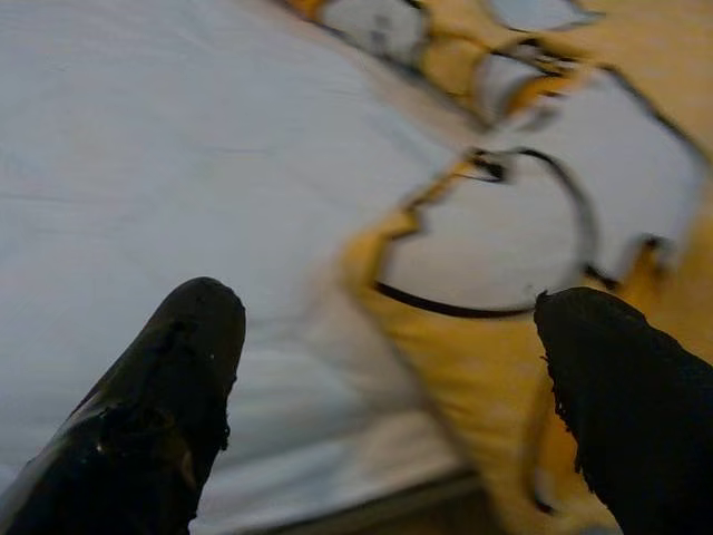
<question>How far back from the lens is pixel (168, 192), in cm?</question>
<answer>The depth is 27.1 centimeters.</answer>
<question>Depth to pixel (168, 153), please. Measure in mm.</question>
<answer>Pixel (168, 153) sits about 289 millimeters away.</answer>
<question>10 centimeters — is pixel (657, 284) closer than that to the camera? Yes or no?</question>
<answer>no</answer>
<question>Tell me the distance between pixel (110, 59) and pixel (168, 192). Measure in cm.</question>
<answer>About 14.5 centimeters apart.</answer>
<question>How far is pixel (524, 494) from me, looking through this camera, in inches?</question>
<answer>10.3 inches, roughly.</answer>
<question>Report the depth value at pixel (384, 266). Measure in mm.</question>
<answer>Around 237 millimeters.</answer>
